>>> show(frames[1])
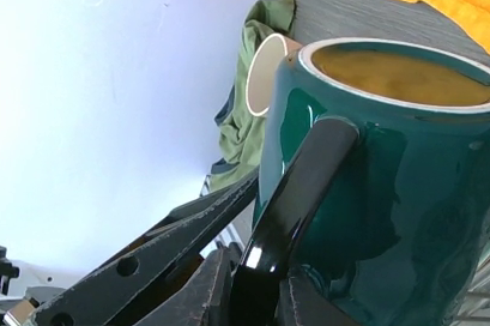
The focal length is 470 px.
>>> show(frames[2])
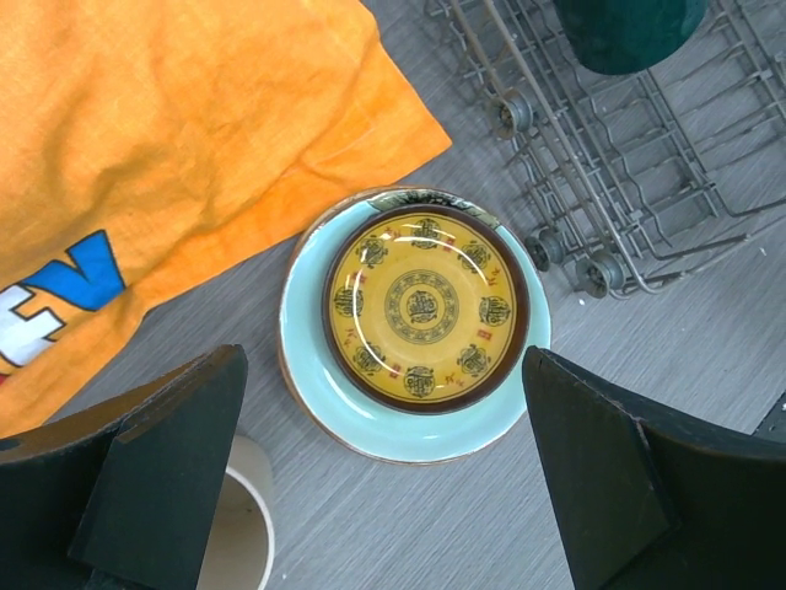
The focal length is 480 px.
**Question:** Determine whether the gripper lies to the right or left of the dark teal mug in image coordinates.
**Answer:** left

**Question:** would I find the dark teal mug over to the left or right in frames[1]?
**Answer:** right

